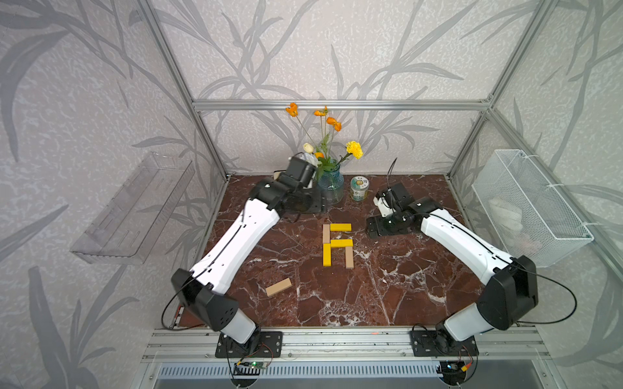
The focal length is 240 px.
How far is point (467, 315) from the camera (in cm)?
56.0
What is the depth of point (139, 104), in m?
0.726
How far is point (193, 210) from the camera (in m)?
1.017
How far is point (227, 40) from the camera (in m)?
0.801
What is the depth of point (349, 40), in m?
0.810
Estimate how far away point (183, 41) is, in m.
0.799
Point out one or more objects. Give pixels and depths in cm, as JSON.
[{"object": "yellow block", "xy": [335, 242], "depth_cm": 97.7}, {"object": "yellow block near vase", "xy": [333, 227], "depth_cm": 103.2}, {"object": "white wire mesh basket", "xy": [522, 212], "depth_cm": 77.8}, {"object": "aluminium front rail", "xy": [349, 343], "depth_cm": 76.6}, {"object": "white cloth in basket", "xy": [509, 217], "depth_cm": 77.6}, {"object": "small green-lidded can", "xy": [359, 184], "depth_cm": 107.9}]
